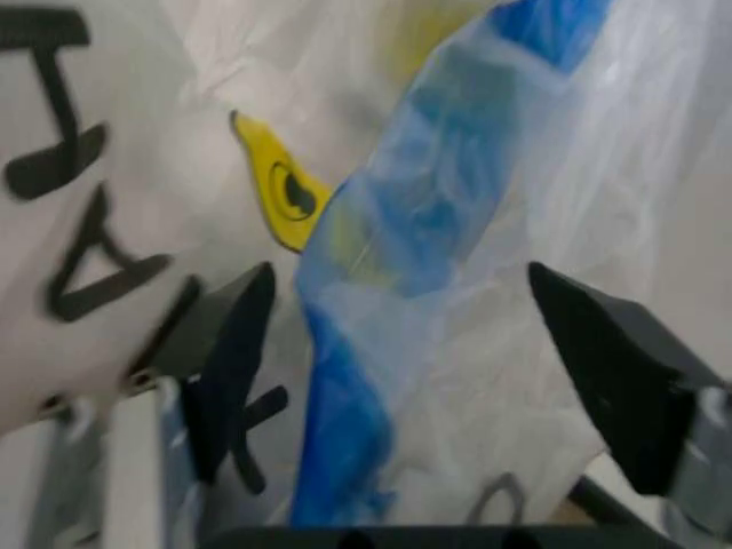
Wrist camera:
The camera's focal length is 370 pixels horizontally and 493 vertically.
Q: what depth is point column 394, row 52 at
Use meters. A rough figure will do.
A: Somewhere near 0.29 meters.
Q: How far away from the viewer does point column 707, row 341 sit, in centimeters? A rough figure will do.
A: About 30 centimeters from the camera.
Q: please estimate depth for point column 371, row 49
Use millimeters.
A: I'd say 305 millimeters.
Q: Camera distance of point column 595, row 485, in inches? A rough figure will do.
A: Estimated at 18 inches.
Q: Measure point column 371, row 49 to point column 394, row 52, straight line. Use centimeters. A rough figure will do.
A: Around 2 centimeters, point to point.
